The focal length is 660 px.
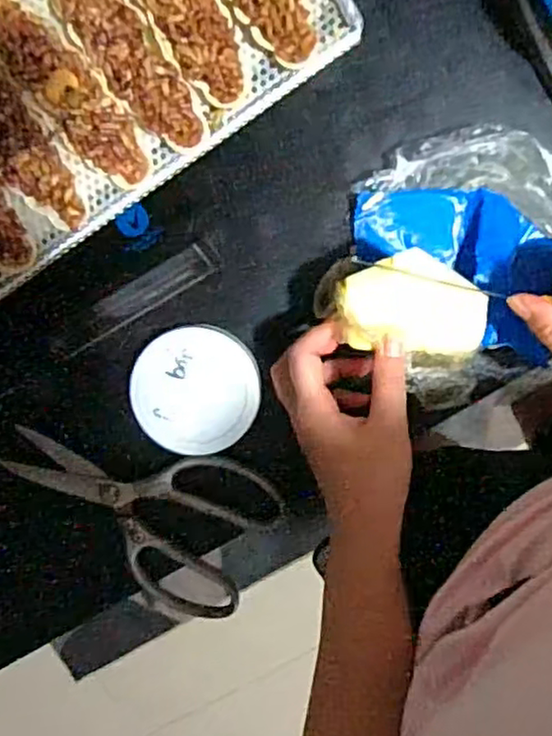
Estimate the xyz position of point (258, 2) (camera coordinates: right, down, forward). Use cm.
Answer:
(-0.8, -16.5, 30.5)

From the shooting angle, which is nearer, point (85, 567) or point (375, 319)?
point (375, 319)

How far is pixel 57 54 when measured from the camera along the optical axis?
0.30 metres

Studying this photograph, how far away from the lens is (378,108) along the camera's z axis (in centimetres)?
45.7

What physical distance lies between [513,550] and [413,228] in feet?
0.69

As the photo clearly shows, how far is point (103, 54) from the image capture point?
30.7 cm

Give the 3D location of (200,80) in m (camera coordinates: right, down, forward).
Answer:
(-0.036, -0.134, 0.314)

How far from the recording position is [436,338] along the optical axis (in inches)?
15.76

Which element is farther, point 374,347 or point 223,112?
point 374,347

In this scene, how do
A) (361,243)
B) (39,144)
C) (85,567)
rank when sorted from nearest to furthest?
(39,144)
(361,243)
(85,567)

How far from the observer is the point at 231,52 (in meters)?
0.31

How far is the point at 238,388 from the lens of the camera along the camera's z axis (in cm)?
45.2

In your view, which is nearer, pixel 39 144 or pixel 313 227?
pixel 39 144

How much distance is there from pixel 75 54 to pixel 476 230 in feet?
0.87

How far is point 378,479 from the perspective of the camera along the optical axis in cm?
39.8

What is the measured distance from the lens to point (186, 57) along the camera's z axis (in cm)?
30.6

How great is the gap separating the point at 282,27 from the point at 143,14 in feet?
0.21

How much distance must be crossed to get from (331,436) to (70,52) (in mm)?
244

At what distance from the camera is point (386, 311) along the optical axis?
1.293 feet

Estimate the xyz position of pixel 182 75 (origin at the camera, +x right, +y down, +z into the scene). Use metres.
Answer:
(-0.044, -0.135, 0.312)

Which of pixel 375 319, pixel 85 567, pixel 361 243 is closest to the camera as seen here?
pixel 375 319

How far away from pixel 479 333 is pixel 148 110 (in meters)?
0.22

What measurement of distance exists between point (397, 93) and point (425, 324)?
16.9 cm
